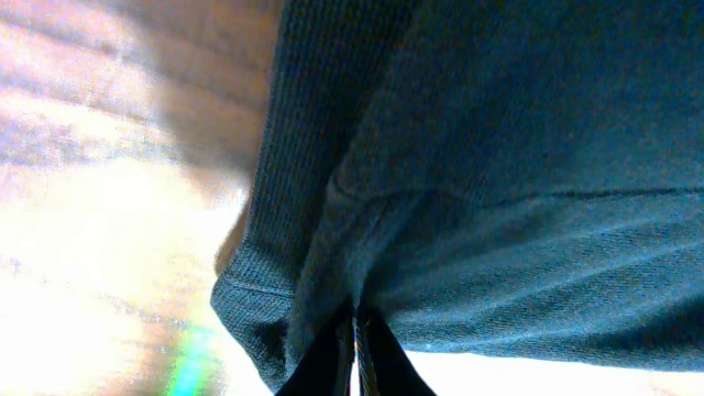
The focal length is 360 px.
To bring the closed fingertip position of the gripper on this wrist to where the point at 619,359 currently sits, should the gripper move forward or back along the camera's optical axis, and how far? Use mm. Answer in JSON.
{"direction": "forward", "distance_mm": 22}

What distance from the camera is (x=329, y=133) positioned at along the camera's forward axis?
63mm

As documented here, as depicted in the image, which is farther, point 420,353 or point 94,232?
point 420,353

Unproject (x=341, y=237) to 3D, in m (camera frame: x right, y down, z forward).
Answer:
(-0.003, 0.008, 0.075)

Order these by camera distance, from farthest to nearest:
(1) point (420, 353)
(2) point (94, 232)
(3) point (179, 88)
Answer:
(1) point (420, 353) > (2) point (94, 232) > (3) point (179, 88)

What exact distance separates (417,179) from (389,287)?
0.106ft

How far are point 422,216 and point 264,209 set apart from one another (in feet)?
0.106

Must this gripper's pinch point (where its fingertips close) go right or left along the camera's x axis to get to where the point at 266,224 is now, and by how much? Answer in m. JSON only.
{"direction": "left", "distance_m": 0.017}

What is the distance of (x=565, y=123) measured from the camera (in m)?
0.061

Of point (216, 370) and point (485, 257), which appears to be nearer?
point (485, 257)

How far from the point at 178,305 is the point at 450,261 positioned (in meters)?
0.072

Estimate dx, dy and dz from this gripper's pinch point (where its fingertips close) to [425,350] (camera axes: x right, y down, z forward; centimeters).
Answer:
(2.3, 1.4, 1.7)

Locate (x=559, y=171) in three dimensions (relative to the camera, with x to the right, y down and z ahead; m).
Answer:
(0.038, -0.005, 0.065)

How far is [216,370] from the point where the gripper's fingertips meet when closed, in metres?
0.060

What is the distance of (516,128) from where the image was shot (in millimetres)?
62

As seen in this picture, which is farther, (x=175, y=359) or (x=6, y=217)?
(x=175, y=359)

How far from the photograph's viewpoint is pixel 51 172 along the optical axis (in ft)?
0.216

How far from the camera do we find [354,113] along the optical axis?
0.200ft

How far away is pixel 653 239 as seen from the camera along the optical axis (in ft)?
0.264

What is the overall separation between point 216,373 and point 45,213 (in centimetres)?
8.0

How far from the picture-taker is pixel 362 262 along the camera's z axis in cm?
8.1

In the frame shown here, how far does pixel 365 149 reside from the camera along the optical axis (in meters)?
0.064

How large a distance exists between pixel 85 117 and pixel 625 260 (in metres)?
0.119

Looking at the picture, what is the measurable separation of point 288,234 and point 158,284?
4.0cm

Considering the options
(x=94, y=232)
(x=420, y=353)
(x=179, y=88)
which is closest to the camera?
(x=179, y=88)

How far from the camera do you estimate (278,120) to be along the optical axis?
0.060 m

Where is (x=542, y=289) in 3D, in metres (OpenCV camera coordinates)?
(0.050, 0.025, 0.095)
